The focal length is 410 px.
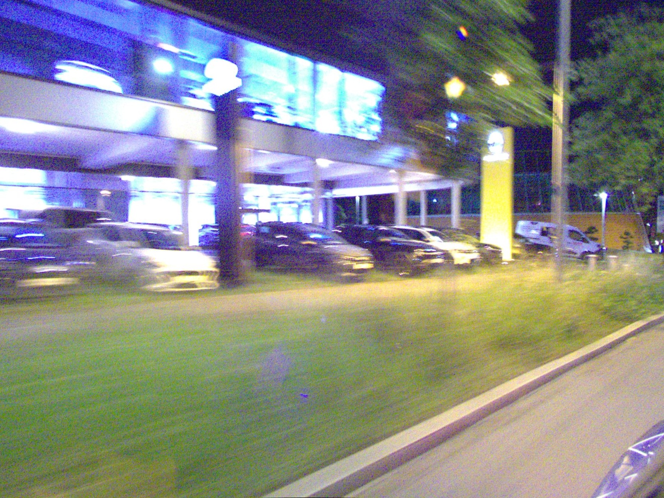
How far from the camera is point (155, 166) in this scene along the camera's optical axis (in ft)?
70.1

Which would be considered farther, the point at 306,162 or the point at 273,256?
the point at 306,162

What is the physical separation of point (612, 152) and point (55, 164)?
22.8 m

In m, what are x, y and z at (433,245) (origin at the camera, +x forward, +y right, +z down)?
(14.22, 3.44, -0.13)

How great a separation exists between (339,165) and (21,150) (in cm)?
1541

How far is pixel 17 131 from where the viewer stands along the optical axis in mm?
13620

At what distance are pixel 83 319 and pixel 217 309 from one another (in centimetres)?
214

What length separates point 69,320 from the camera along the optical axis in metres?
6.02

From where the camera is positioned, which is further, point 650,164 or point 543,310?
point 650,164

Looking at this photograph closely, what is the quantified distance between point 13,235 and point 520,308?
34.8 ft

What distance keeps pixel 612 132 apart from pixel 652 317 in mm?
9318

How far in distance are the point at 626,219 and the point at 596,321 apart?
5141 cm

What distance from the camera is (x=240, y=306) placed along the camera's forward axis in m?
7.72

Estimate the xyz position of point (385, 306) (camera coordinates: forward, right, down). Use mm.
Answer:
(6774, 868, 890)

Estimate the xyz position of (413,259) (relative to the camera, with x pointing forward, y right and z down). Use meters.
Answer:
(13.87, 2.70, 0.35)

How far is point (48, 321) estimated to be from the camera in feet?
19.3

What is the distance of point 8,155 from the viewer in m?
17.0

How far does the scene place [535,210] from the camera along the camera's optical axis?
4718cm

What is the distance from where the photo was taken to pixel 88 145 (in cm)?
1614

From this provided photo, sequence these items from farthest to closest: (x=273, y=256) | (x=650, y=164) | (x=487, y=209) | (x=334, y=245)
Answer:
(x=487, y=209), (x=650, y=164), (x=273, y=256), (x=334, y=245)

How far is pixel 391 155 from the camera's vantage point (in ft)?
20.4

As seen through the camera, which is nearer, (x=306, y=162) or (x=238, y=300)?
(x=238, y=300)

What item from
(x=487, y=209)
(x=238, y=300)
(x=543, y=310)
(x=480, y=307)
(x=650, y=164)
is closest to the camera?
(x=480, y=307)
